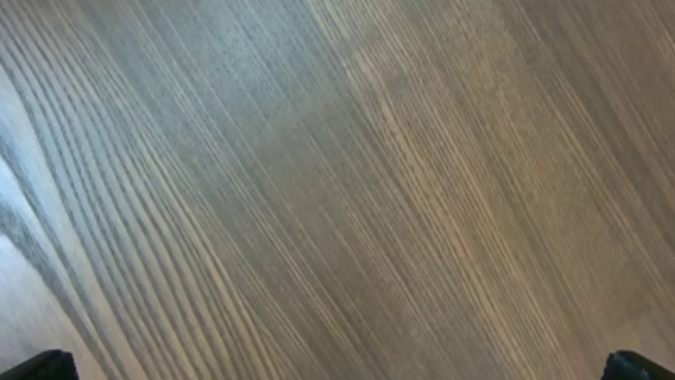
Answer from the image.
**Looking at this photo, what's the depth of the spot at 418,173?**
13.0 in

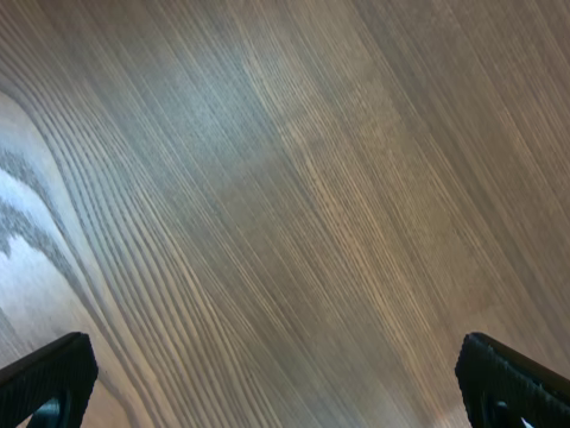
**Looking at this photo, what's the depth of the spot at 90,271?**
12.3 in

